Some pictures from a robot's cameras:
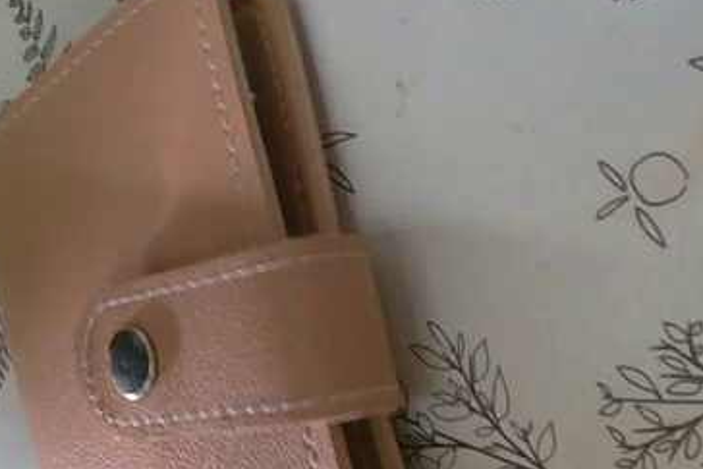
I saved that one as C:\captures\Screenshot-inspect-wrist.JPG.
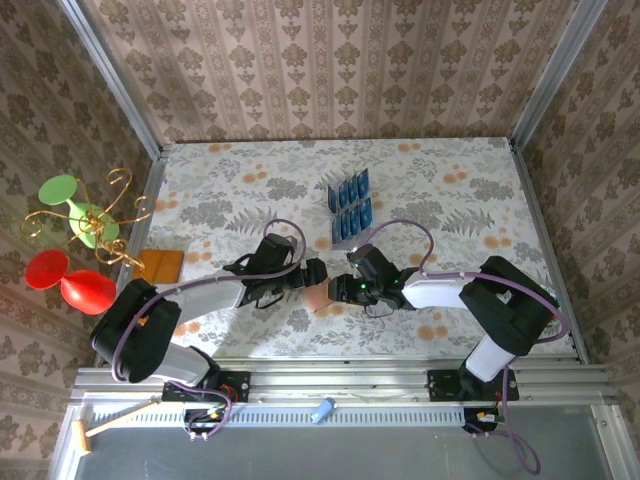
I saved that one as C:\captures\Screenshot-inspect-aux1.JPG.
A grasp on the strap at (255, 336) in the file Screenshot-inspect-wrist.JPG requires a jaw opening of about 2 centimetres.
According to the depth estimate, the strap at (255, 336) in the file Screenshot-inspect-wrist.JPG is 9 centimetres from the camera.
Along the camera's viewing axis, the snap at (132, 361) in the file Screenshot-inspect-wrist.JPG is 10 centimetres out.
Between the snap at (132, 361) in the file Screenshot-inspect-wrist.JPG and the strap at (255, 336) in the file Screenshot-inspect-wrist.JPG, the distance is 2 centimetres.
